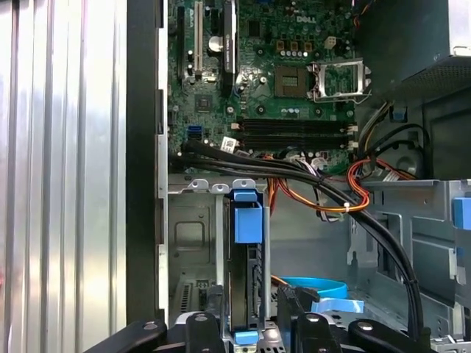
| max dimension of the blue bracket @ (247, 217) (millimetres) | 40 |
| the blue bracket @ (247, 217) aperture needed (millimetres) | 21 |
